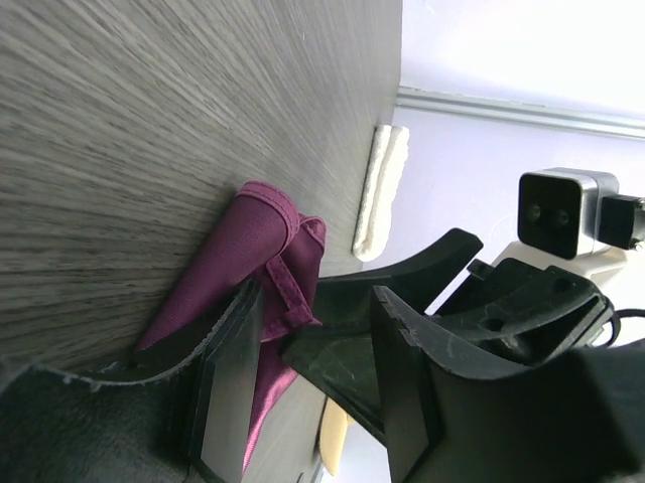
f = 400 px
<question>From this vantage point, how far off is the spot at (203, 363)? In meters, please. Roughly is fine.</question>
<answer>about 0.08 meters</answer>
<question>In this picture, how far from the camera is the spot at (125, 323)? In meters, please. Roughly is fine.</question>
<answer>about 0.09 meters</answer>
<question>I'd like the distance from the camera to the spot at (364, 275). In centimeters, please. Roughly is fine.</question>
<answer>about 21 centimeters</answer>
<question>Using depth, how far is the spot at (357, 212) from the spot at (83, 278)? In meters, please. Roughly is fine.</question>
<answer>about 0.43 meters</answer>
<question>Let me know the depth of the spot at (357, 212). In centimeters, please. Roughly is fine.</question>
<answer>about 50 centimeters</answer>
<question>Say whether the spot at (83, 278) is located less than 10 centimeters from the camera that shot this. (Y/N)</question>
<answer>Y</answer>
